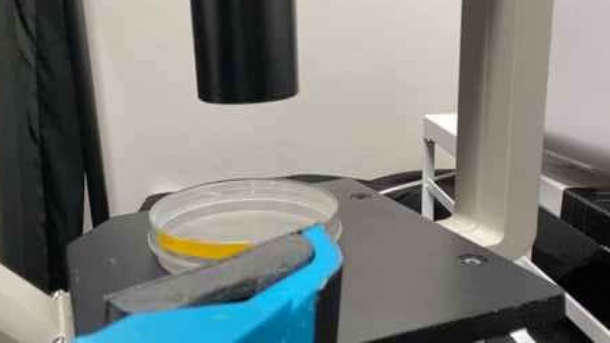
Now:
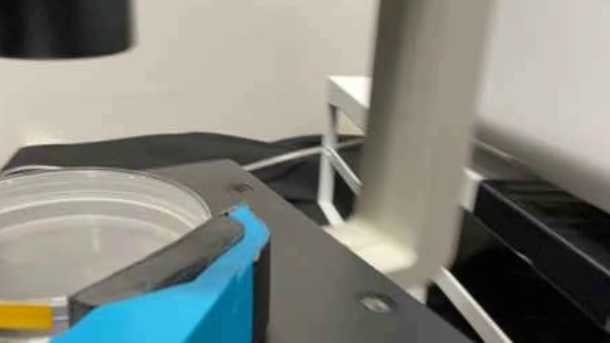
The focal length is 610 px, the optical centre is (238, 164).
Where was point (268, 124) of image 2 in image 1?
[371, 165]
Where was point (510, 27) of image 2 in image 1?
[576, 58]
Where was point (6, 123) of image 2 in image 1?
[137, 176]
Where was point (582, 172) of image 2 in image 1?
out of view
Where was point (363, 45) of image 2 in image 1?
[456, 85]
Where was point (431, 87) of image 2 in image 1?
[502, 107]
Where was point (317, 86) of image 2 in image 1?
[413, 126]
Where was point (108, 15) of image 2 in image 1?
[281, 73]
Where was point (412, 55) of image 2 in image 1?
[486, 84]
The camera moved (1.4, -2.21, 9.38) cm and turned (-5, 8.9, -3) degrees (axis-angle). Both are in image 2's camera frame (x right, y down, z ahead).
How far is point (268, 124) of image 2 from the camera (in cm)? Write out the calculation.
Same point in image 1: (371, 165)
Lens distortion: small
Without the rotation = (371, 165) rotated by (5, -8.9, 3) degrees = (276, 116)
Disparity in x = 276 - 268 = 8 px, too small to triangulate
Estimated depth ≈ 100.4 cm
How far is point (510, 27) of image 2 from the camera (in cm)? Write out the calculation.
Same point in image 1: (576, 58)
Lens distortion: small
Without the rotation = (576, 58) rotated by (5, -8.9, 3) degrees = (472, 26)
Disparity in x = 472 - 510 = -38 px
Pixels from centre = 472 - 238 = 234 px
Depth = (focal length * move right - pixels from centre * move ahead) / disparity = (610 * 1.4 - 234 * 9.38) / (-38) = (854 - 2194.92) / (-38) = -1340.92 / (-38) = 35.3 cm
